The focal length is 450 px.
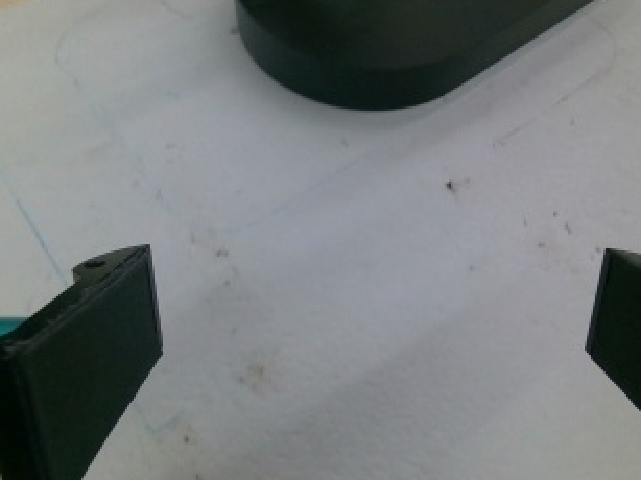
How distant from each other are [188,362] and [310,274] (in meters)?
0.060

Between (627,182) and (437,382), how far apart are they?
0.489 feet

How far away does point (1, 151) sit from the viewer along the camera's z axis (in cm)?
21.7

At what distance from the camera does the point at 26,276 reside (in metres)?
0.191

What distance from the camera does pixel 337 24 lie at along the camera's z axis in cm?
23.4

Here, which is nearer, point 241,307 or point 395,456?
point 395,456

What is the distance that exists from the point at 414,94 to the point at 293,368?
0.151 metres

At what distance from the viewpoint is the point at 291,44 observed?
0.221 metres

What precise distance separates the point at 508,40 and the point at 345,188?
13.3cm

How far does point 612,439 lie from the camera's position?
171 mm

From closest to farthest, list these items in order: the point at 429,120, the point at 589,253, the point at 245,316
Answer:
the point at 245,316 < the point at 589,253 < the point at 429,120

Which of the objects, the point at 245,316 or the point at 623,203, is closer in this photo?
the point at 245,316

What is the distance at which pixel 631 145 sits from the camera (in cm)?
24.0

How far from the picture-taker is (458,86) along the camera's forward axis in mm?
252

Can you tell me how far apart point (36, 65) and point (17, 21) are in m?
0.040

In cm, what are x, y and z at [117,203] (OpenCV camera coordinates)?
(-9.3, -1.7, 20.8)

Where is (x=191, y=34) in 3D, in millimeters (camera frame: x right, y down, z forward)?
(-75, -119, 262)

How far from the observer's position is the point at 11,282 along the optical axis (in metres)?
0.190

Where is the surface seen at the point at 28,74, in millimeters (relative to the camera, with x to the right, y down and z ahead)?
(-156, -89, 242)

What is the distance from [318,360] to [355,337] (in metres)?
0.018

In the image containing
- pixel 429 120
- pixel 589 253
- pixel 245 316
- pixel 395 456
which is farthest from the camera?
pixel 429 120

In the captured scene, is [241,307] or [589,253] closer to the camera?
[241,307]

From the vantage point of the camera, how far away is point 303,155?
225mm
